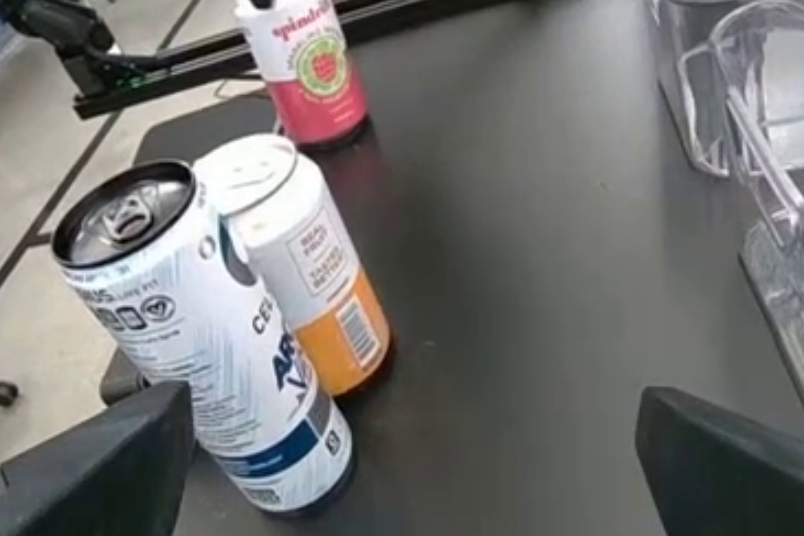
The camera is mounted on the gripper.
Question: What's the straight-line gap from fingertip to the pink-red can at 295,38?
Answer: 0.437 m

